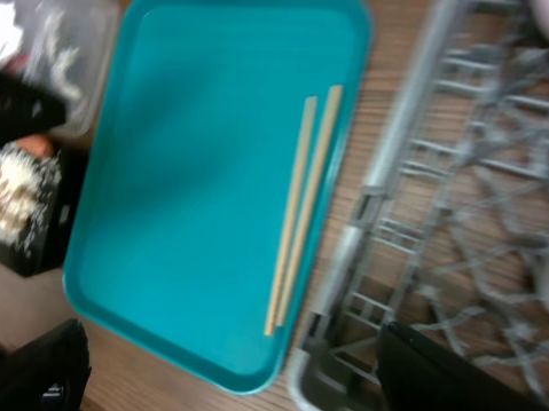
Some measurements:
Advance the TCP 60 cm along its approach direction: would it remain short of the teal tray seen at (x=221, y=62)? no
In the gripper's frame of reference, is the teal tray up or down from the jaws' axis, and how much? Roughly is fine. up: 4 cm
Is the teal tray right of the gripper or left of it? left
